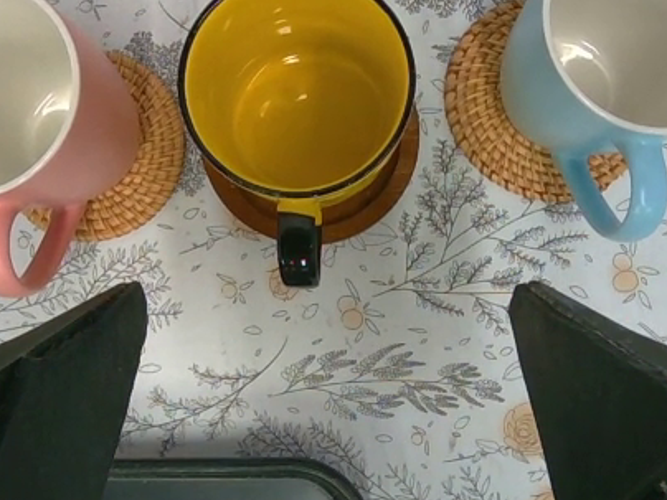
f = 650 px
### For my depth test, please say which of point 255,48 and point 636,438 is the farther object.
Point 255,48

### For my depth test, please say which of point 9,302 and point 23,487 is the farther object.
Point 9,302

### how far is it point 23,487 to point 255,48
Measure in inches.
9.1in

### Between point 415,301 and point 448,423, how far is it, in inches?
2.5in

### What's the range from the camera to point 448,423, in inches?
12.8in

### Quick sanity check: point 415,301 more than 8in out from the camera?
Yes

